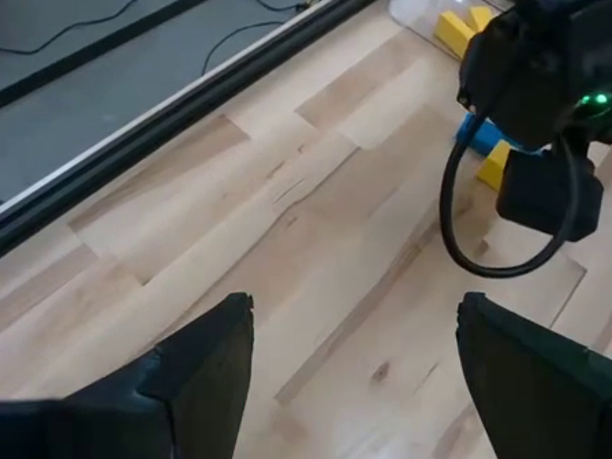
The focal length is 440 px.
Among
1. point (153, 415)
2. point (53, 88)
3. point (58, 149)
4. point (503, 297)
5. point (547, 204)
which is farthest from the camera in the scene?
point (53, 88)

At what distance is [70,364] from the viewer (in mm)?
319

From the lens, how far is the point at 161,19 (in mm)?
1732

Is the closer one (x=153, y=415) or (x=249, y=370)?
(x=153, y=415)

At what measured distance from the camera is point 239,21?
5.798ft

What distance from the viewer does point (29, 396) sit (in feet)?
1.009

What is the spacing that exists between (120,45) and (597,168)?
65.93 inches

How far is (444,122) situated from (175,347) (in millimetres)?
434

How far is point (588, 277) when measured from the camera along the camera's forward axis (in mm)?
385

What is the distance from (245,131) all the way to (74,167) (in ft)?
0.500

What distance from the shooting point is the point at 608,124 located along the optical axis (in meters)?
0.280

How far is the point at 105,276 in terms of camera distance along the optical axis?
0.351 metres

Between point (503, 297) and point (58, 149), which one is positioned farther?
point (58, 149)

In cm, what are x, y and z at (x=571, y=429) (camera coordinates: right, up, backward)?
(3.9, -2.9, -6.3)

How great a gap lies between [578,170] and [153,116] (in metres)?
0.343

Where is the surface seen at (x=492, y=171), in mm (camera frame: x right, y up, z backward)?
(174, 54, -407)

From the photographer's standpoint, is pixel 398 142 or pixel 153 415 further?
pixel 398 142

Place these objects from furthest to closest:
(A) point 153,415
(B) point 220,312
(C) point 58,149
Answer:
1. (C) point 58,149
2. (B) point 220,312
3. (A) point 153,415

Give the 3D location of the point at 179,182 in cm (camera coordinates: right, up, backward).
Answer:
(-11.2, 4.2, -39.6)

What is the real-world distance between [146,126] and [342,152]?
0.592 feet

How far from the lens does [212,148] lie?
41.5 centimetres

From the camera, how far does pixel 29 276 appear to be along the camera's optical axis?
346 mm

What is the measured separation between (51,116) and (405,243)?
1.482m
